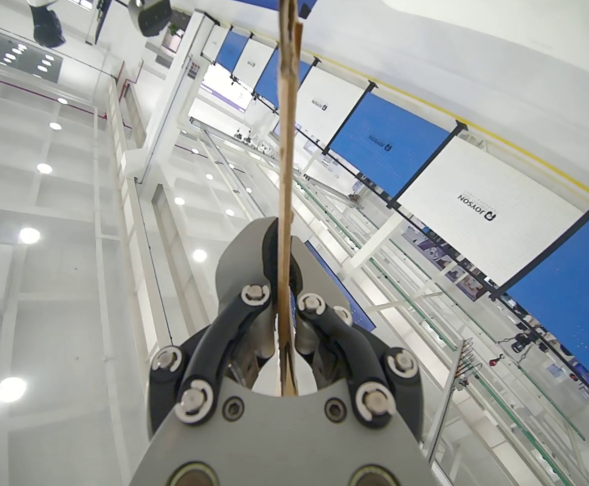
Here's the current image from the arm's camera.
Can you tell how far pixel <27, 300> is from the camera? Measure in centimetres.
317.8
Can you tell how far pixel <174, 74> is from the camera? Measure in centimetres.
511.3
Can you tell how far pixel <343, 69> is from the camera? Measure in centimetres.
344.3
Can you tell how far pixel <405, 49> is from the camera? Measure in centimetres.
201.3
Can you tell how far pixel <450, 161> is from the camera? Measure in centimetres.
265.4
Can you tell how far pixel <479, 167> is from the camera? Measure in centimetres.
249.0
